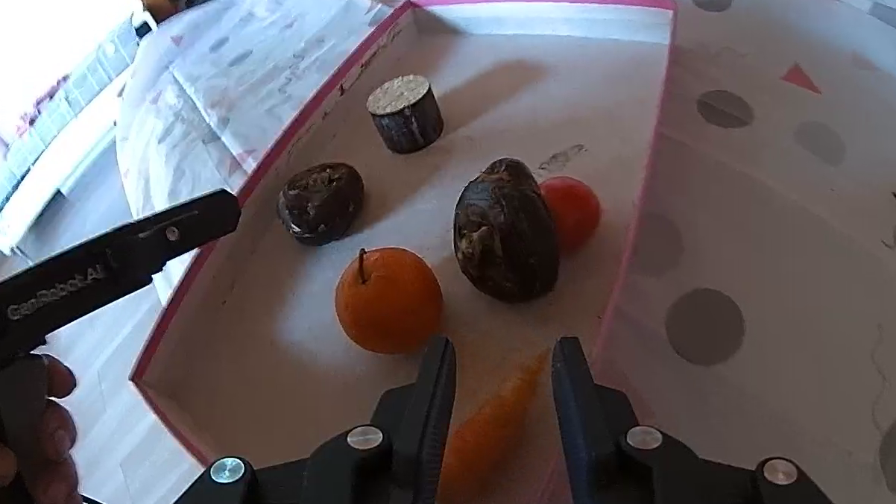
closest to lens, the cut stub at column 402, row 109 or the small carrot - The small carrot
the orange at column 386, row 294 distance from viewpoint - 6 in
